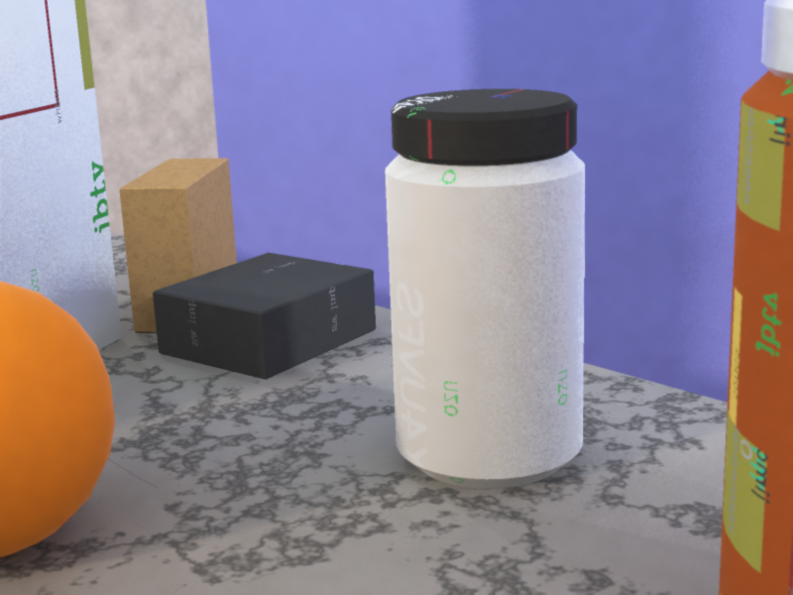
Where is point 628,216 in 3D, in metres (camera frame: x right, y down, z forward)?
(0.123, -0.043, 0.643)

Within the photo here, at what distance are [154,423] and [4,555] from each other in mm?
107

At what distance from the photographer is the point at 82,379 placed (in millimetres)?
326

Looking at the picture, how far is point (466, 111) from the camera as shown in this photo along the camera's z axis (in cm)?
33.9

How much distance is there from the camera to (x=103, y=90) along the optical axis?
340.7 centimetres

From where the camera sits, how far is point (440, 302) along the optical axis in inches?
13.86

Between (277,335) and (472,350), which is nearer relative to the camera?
(472,350)

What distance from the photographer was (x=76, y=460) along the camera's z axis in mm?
322

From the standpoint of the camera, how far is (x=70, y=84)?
1.569 feet

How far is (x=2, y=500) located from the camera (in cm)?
30.9

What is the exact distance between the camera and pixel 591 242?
2.181ft

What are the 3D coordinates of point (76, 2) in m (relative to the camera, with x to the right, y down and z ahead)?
(-0.126, -0.116, 0.477)

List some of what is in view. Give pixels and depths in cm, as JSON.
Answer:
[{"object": "jar", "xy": [487, 284], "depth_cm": 34.6}]

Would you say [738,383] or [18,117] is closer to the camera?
[738,383]

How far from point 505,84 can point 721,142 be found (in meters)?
0.140

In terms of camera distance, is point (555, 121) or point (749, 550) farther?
point (555, 121)

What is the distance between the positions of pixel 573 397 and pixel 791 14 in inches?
6.98

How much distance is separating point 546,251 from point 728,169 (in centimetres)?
27.7
